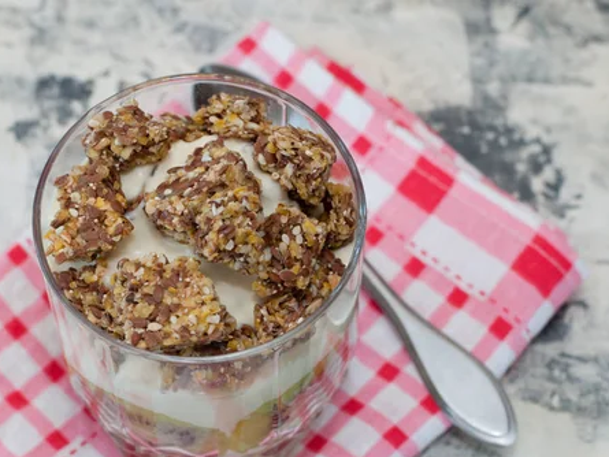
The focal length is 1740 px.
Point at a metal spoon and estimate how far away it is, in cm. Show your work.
Location: (424, 341)
Edges: (208, 64), (507, 445)
Size in the image = √((507 - 208)² + (445 - 64)²) = 484 px
Physical size ≈ 14.2 cm
Depth = focal length × physical size / size in the image = 1740 × 14.2 / 484 = 51.0 cm
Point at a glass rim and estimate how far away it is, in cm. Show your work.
Location: (237, 84)
Edges: (34, 231), (363, 201)
Size in the image = √((363 - 34)² + (231 - 201)²) = 330 px
Physical size ≈ 8.6 cm
Depth = focal length × physical size / size in the image = 1740 × 8.6 / 330 = 45.3 cm
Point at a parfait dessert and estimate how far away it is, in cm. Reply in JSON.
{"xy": [201, 282], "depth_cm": 42.8}
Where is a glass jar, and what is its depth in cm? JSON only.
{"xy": [266, 370], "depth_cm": 43.8}
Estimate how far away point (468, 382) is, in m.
0.508
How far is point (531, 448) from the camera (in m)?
0.509
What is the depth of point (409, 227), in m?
0.535
